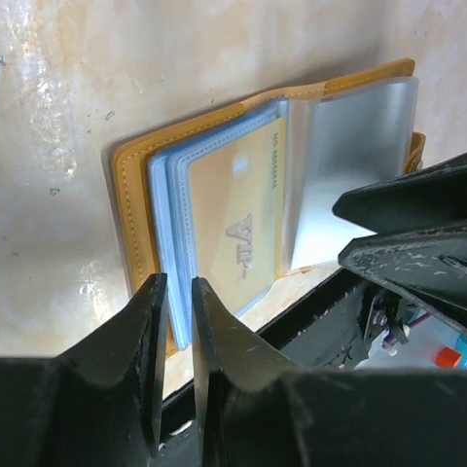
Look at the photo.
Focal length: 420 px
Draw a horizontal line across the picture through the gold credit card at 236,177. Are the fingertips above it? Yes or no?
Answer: no
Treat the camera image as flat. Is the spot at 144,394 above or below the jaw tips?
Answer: below
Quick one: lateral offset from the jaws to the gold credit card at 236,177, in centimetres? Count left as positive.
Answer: -2.3
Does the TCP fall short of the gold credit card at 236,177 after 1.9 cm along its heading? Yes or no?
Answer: yes
